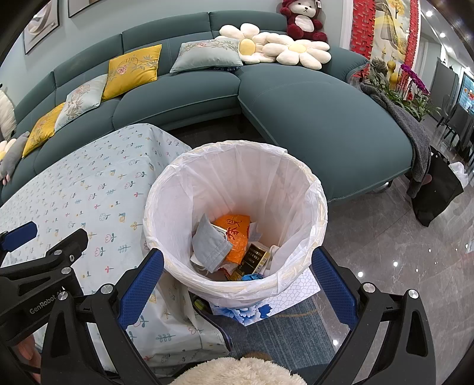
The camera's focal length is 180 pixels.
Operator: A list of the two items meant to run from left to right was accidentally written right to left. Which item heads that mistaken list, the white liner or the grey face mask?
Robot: The white liner
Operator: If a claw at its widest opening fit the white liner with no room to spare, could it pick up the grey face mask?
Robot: Yes
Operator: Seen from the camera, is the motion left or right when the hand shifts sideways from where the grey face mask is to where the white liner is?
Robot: Right
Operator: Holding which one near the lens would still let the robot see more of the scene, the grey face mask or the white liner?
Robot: The grey face mask
